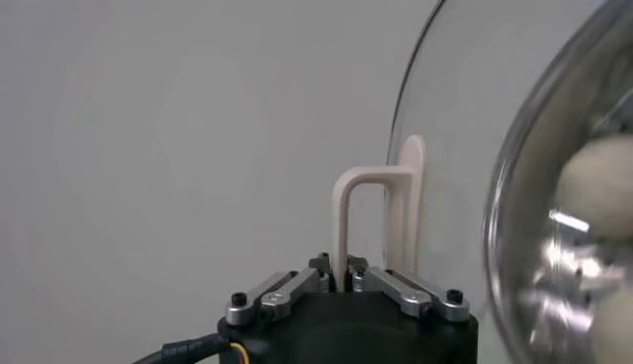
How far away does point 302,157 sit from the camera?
0.551 m

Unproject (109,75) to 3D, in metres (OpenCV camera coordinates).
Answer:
(-0.332, -0.172, 0.507)

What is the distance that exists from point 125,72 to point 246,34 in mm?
203

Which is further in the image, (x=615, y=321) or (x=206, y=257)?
(x=206, y=257)

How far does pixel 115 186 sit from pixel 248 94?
28.0 centimetres

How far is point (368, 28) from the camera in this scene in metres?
0.488

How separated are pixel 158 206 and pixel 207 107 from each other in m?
0.192

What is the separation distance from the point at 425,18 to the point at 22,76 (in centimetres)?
62.5

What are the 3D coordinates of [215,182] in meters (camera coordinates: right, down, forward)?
(-0.179, -0.005, 0.557)

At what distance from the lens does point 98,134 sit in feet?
1.742

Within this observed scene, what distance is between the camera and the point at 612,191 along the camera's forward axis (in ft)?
0.774

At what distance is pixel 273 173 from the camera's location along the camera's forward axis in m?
0.558

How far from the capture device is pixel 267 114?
0.530 meters

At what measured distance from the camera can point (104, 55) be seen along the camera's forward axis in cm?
49.8

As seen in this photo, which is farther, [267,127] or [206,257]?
[206,257]

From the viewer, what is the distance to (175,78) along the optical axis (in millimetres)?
511

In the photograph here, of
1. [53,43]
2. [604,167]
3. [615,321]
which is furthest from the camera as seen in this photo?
[53,43]

